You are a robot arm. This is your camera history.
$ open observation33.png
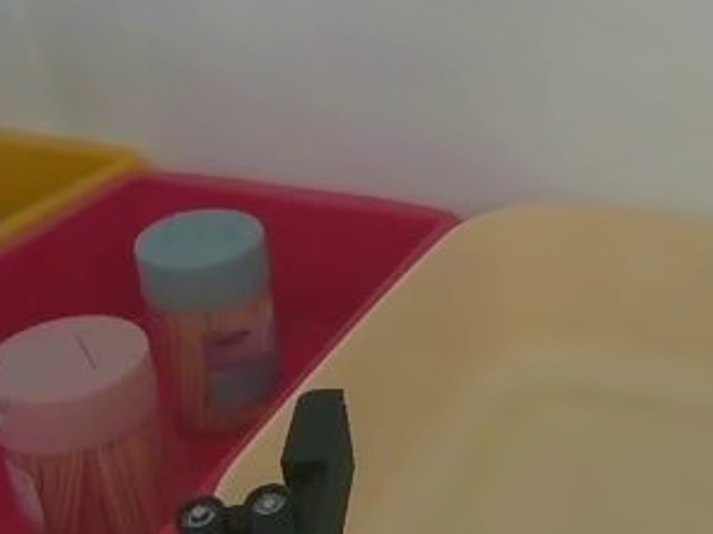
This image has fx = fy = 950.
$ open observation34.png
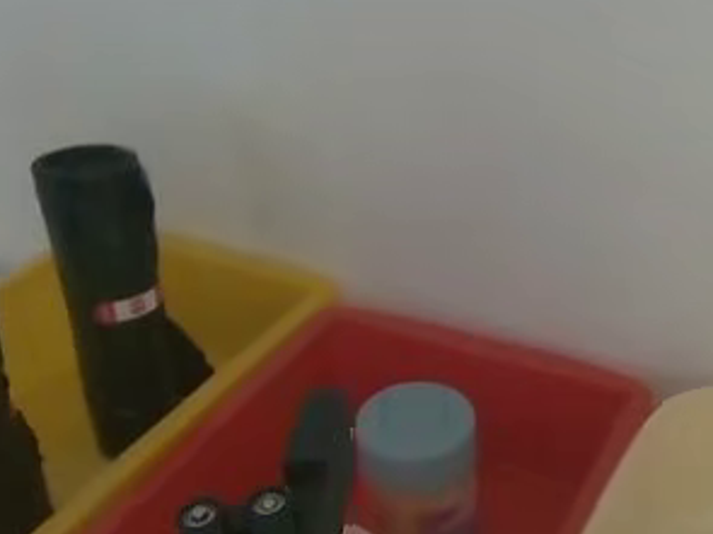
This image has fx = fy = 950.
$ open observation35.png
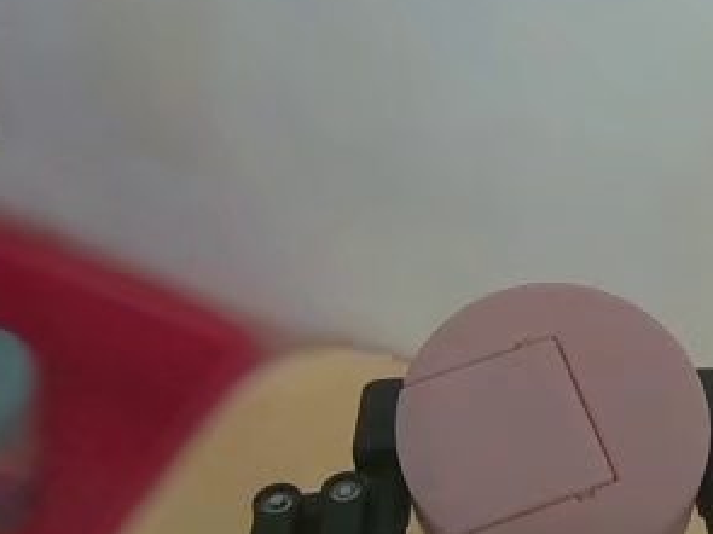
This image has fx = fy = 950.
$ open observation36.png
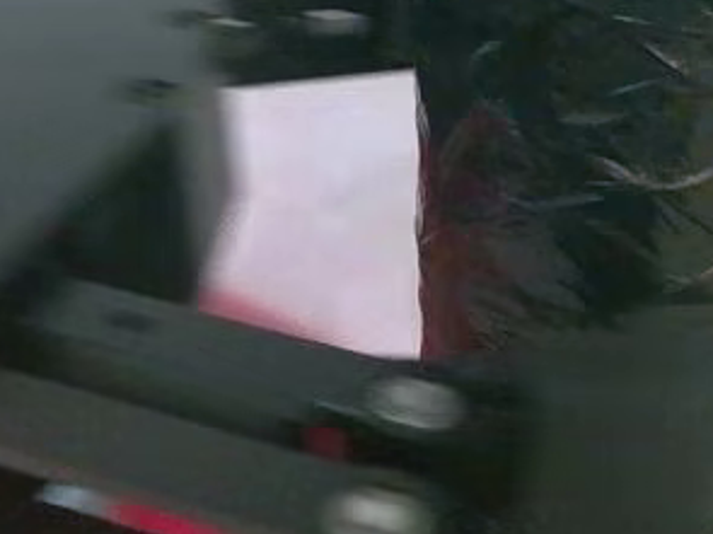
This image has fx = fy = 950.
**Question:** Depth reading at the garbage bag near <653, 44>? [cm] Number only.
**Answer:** 7.6

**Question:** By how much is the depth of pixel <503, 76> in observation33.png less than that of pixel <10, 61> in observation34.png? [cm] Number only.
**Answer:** 18.2

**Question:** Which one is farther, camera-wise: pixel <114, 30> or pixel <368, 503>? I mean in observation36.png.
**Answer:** pixel <114, 30>

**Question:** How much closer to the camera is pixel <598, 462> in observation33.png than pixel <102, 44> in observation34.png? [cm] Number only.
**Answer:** 17.3

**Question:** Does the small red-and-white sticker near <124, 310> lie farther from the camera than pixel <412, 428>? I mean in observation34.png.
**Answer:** Yes.

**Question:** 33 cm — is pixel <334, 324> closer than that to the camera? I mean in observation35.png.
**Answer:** No.

